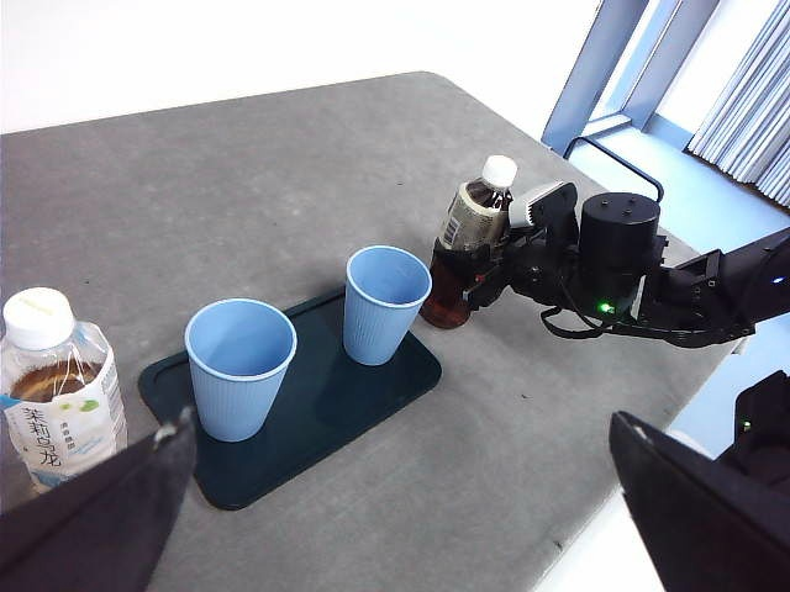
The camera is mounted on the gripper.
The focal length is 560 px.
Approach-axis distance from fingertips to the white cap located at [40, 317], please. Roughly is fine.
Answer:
0.16m
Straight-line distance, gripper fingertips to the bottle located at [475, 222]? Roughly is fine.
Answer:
0.43m
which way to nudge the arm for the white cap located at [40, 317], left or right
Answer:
Left
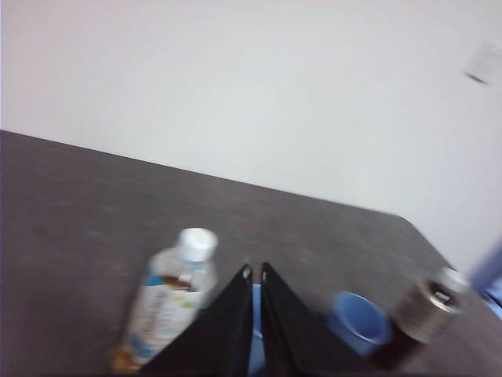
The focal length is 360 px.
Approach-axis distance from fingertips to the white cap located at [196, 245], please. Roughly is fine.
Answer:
0.19m
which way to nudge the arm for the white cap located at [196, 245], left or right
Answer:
Left
